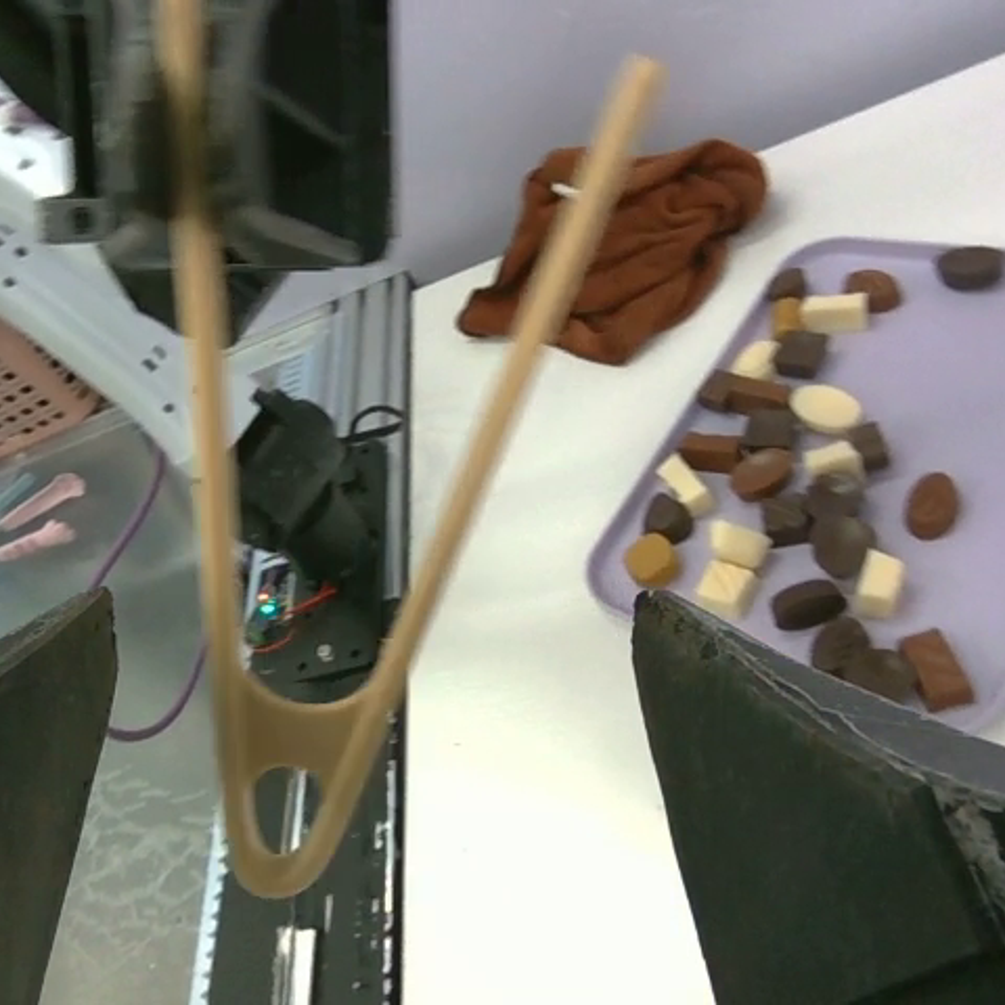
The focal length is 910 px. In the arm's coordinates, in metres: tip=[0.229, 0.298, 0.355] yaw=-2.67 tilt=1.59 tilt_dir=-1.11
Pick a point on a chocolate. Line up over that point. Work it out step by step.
Chocolate: pixel (807, 606)
Spot straight below the gripper: below the image
Gap right in the image ~ 0.081 m
Gap up in the image ~ 0.173 m
Image right, in the arm's axes = (cos(yaw), sin(yaw)) = (cos(-2.67), sin(-2.67)) = (-0.891, -0.454)
Image up, in the arm's axes = (-sin(yaw), cos(yaw)) = (0.454, -0.891)
Move = gap right * image right + gap up * image up = 0.081 * (-0.891, -0.454) + 0.173 * (0.454, -0.891) = (0.006, -0.191) m
New position = tip + move = (0.229, 0.298) + (0.006, -0.191) = (0.235, 0.107) m
Distance to move = sqrt(0.006**2 + (-0.191)**2) = 0.191 m
Already lined up (within 0.02 m)? 0.191 >= 0.02, so no
